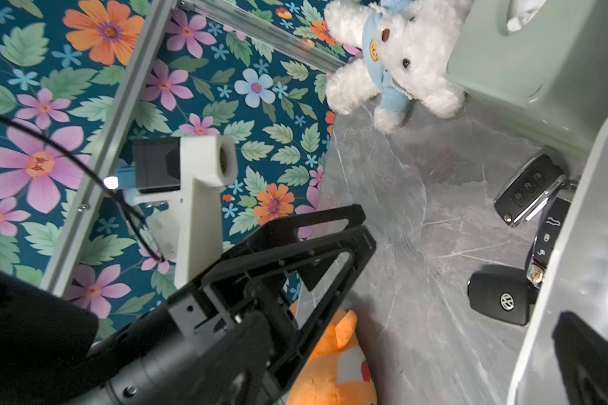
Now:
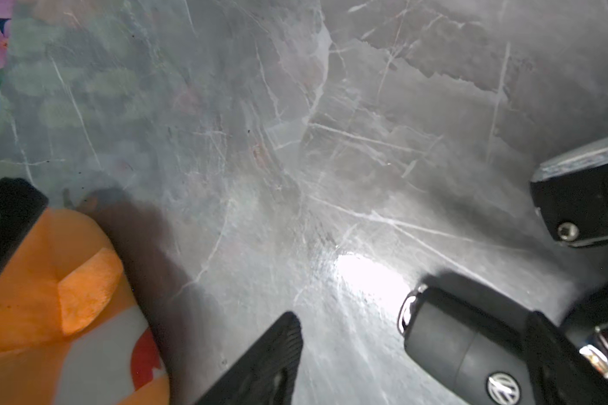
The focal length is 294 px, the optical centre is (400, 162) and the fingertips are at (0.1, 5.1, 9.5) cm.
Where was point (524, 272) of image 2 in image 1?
[512, 251]
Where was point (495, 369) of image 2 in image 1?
[502, 292]
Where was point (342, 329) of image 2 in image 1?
[450, 320]
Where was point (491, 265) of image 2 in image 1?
[500, 254]
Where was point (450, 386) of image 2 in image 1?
[488, 313]
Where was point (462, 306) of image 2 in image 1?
[487, 275]
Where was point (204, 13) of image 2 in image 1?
[382, 198]
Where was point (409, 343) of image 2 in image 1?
[470, 301]
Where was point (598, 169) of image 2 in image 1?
[507, 190]
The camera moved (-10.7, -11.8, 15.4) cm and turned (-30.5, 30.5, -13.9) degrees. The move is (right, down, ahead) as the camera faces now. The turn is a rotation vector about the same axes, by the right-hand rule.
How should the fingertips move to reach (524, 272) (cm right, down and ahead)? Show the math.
In image 1: (512, 251)
Lens distortion: small
With the camera's turn undone = (512, 251) rotated by (30.5, -30.5, 13.9) degrees = (343, 92)
Shift in x = 343 - 524 = -181 px
Pixels from centre = 343 - 400 = -57 px
Depth = (focal length * move right - pixels from centre * move ahead) / shift = (294 * (-10.7) - (-57) * 15.4) / (-181) = (-3145.8 - (-877.8)) / (-181) = -2268 / (-181) = 12.5 cm
Right of the camera: about 5.3 cm
Down from the camera: about 4.4 cm
From the fingertips = (right, down, depth) - fingertips = (5.3, 4.4, 12.5) - (0.1, 5.1, 9.5) = (5.2, -0.7, 3.0) cm
Is that point where the fingertips would close? no
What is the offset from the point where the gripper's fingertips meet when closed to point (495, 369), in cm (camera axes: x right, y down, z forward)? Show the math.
In image 1: (502, 292)
Lens distortion: small
With the camera's turn undone = (502, 292) rotated by (30.5, -30.5, 13.9) degrees = (325, 125)
Shift in y = 125 - 369 = -244 px
Pixels from centre = 125 - 162 = -37 px
Depth = (focal length * move down - pixels from centre * move ahead) / shift = (294 * (-11.8) - (-37) * 15.4) / (-244) = (-3469.2 - (-569.8)) / (-244) = -2899.4 / (-244) = 11.9 cm
Right of the camera: about 3.9 cm
Down from the camera: about 7.9 cm
From the fingertips = (right, down, depth) - fingertips = (3.9, 7.9, 11.9) - (0.1, 5.1, 9.5) = (3.8, 2.8, 2.4) cm
Is that point where the fingertips would close? no
